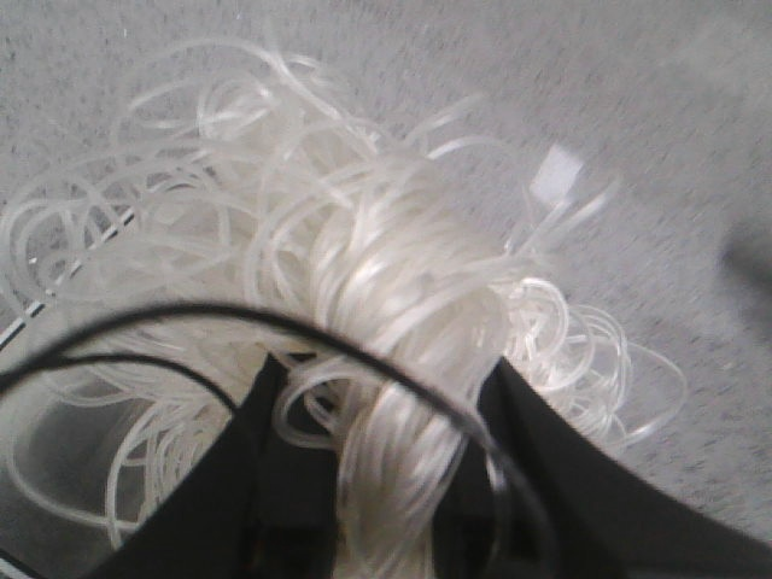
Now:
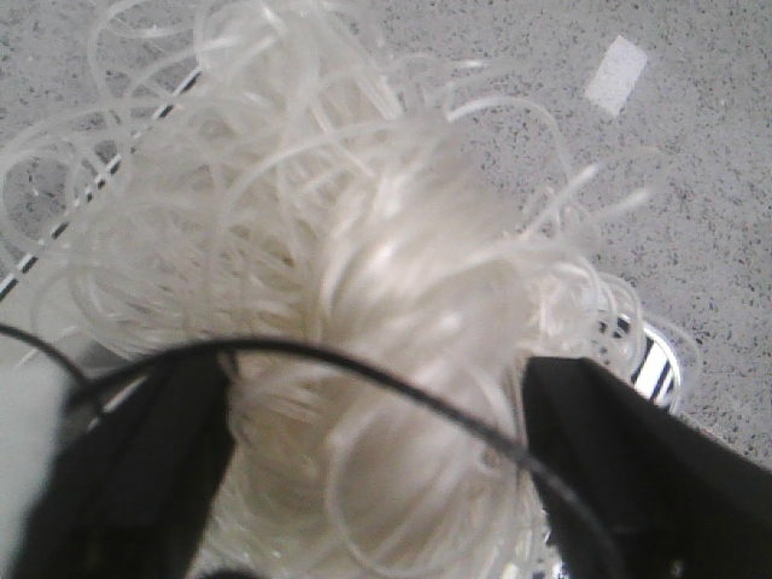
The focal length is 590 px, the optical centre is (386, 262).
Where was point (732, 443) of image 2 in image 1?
hidden
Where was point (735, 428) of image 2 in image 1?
hidden
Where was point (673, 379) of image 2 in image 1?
hidden
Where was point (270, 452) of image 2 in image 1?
hidden
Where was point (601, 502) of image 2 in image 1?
on the gripper
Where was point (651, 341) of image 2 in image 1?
hidden
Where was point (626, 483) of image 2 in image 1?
on the gripper
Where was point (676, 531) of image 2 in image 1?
on the gripper
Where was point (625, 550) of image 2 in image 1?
on the gripper
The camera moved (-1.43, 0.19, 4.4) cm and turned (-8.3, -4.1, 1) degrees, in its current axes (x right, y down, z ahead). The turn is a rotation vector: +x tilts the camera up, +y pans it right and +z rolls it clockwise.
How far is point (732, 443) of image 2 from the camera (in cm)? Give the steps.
Match in image 1: hidden, so can't triangulate
Depth ≈ 23.7 cm
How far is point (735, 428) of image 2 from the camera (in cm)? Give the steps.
Match in image 1: hidden, so can't triangulate
Depth ≈ 23.9 cm
